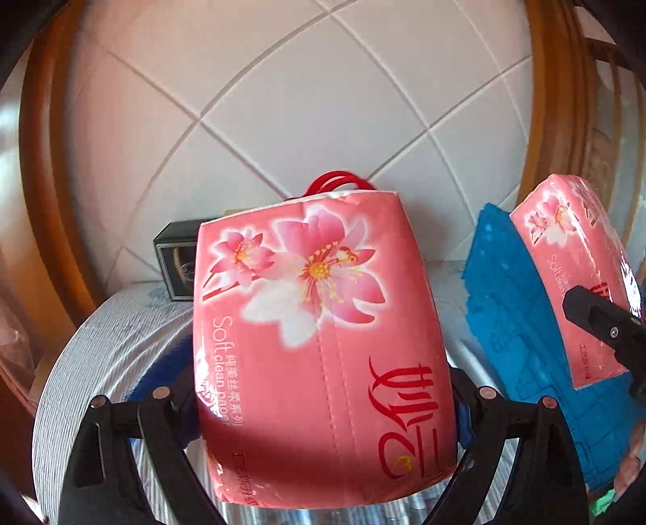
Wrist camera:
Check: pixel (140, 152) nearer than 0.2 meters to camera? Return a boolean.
false
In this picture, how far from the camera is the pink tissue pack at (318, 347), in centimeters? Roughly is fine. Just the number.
8
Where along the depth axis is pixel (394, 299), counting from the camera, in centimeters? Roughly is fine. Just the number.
8
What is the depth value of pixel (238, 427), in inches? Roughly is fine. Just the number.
3
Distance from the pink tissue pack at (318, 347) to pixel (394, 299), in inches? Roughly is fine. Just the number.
1
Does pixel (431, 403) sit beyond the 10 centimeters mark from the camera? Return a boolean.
false
